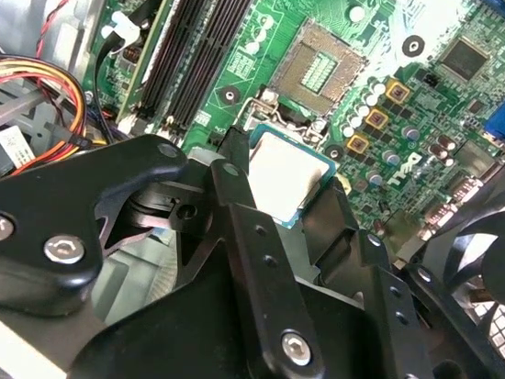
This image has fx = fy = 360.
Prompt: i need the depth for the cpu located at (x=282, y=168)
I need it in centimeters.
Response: 14.7 centimeters.

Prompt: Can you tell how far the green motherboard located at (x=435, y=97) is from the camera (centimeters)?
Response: 21.3 centimeters.

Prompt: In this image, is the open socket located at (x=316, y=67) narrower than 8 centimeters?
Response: Yes.

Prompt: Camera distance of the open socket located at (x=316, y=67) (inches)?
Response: 8.1 inches.

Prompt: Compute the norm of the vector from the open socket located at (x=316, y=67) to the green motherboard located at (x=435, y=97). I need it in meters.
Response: 0.074 meters.

